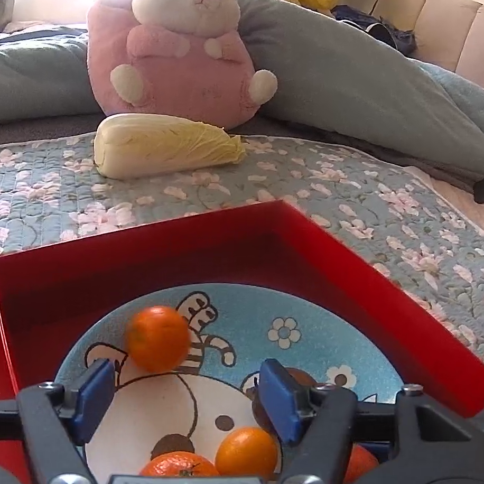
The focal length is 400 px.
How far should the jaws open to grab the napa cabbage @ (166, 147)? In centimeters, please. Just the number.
7.4
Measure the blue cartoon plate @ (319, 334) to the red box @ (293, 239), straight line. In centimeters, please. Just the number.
9.3
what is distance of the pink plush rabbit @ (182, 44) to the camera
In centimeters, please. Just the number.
55.3
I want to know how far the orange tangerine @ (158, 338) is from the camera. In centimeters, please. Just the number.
22.0
